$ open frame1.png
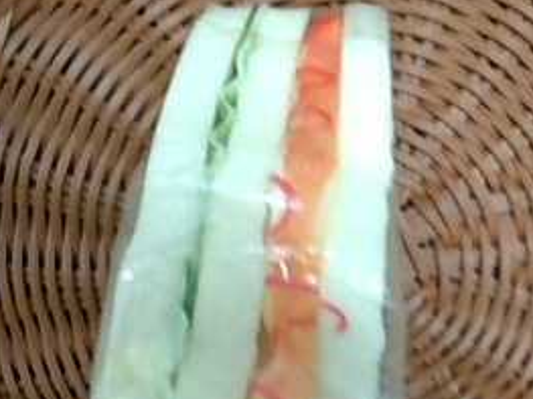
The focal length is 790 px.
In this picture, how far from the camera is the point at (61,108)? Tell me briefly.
About 22.0 cm from the camera.

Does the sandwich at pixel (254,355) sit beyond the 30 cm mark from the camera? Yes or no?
No

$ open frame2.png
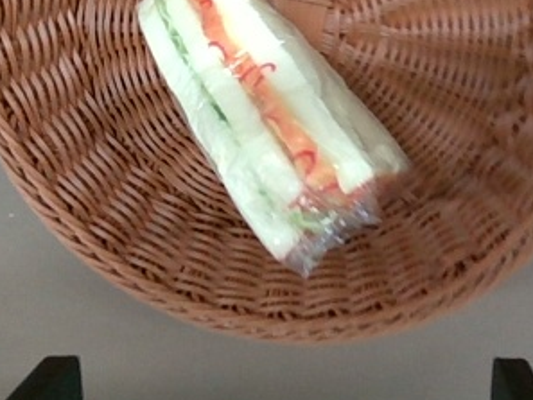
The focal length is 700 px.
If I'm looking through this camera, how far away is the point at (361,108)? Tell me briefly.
Close to 27.8 cm.

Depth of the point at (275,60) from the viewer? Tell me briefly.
Looks like 26.4 cm.

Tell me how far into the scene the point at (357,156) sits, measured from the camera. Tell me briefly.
Somewhere near 23.9 cm.

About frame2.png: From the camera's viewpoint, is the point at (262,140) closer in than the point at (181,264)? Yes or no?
Yes

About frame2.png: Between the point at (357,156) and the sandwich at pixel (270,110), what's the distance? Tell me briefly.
Looks like 4.0 cm.

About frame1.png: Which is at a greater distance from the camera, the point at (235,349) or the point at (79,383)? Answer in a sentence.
The point at (79,383) is further away.

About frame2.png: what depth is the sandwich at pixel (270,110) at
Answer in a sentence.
It's about 25.8 cm away.

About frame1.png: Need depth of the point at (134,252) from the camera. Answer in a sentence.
The depth is 15.1 cm.

